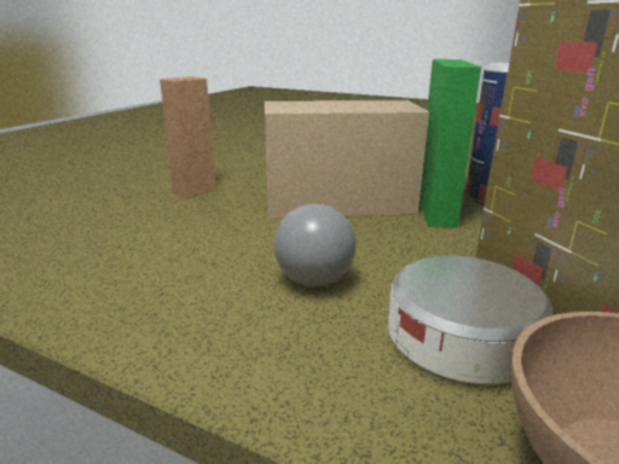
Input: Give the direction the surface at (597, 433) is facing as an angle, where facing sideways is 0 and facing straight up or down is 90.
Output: roughly 90°
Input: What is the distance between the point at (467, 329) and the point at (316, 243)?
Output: roughly 11 centimetres
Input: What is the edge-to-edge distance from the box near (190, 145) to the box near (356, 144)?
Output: roughly 6 centimetres
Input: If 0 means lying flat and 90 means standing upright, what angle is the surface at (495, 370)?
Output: roughly 90°
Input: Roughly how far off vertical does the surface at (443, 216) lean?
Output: roughly 0°
